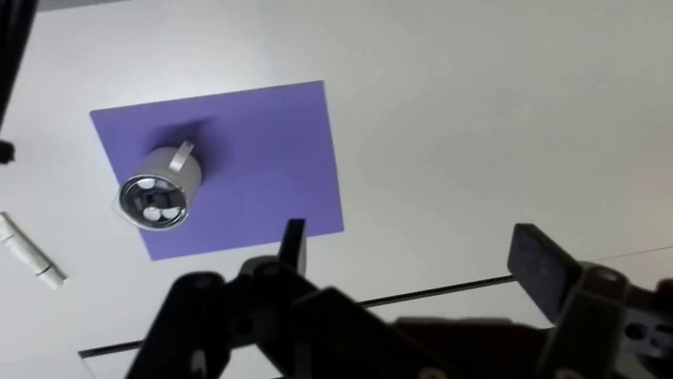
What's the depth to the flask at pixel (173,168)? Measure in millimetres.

491 millimetres

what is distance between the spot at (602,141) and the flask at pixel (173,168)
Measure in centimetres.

67.8 centimetres

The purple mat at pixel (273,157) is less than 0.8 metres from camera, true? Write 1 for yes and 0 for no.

1

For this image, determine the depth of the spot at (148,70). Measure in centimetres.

51.1 centimetres

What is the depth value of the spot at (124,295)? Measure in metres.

0.673 metres

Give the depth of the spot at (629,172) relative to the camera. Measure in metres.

0.691 metres

